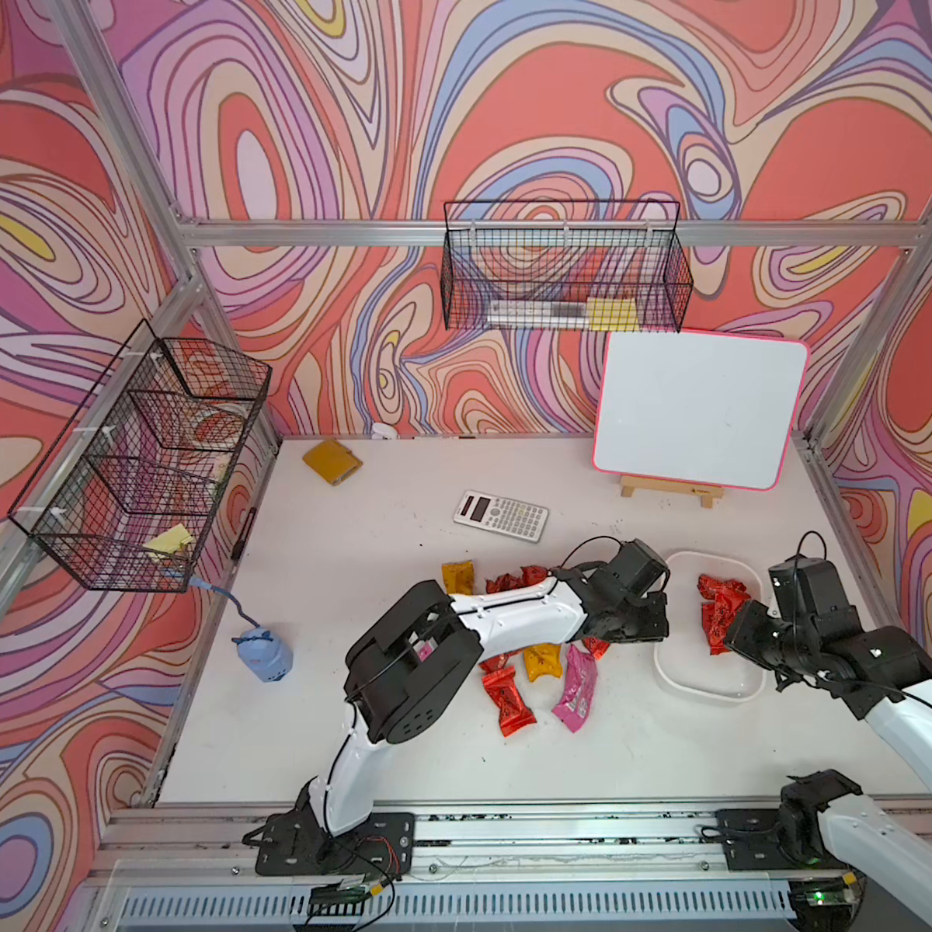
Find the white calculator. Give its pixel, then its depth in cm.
(492, 514), 108.2 cm
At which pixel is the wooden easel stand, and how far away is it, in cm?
(708, 495), 106.8 cm
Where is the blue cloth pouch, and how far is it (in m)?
(270, 660), 0.857 m
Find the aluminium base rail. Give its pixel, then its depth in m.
(601, 867), 0.741 m
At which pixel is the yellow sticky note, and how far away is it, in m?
(177, 537), 0.729 m
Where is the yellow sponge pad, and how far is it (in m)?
(330, 459), 1.181 m
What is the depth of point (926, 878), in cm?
52.1
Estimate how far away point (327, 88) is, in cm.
78.5
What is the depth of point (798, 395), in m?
1.003
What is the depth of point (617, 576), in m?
0.717
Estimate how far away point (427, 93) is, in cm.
79.2
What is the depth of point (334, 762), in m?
0.590
